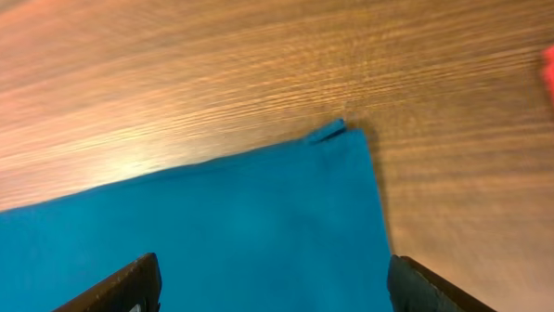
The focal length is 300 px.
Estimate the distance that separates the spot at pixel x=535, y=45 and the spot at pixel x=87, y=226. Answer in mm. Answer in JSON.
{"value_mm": 357}
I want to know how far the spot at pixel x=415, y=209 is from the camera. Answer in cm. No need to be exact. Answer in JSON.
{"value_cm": 19}
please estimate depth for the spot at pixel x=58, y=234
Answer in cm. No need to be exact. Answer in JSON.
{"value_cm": 27}
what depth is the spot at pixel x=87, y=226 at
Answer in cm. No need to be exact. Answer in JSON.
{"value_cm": 26}
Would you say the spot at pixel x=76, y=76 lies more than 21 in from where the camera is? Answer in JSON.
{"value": false}
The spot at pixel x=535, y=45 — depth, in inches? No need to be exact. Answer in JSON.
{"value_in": 7}
